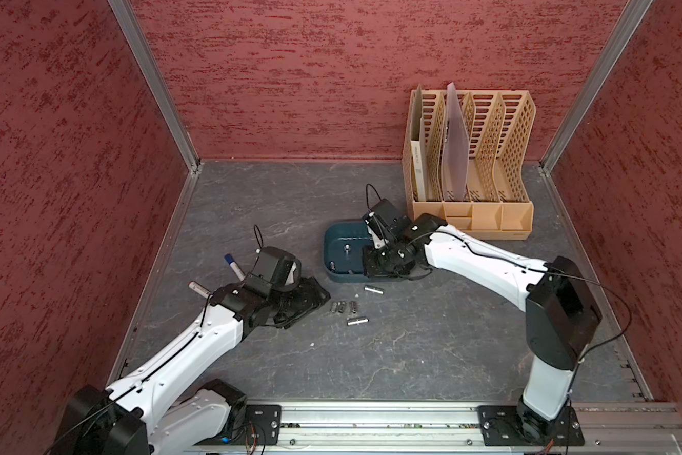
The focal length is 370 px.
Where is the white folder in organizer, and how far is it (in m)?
(416, 153), 0.885 m
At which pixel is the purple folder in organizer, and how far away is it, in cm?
(454, 190), 115.3 cm
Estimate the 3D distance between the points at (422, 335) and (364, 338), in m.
0.138
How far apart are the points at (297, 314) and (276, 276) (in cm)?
12.1
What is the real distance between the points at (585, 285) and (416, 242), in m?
0.243
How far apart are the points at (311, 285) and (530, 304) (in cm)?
43.2
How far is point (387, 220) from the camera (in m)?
0.690
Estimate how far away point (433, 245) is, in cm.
59.9
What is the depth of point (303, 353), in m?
0.850
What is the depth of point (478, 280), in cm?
56.2
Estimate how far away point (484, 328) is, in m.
0.887
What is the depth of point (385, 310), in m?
0.914
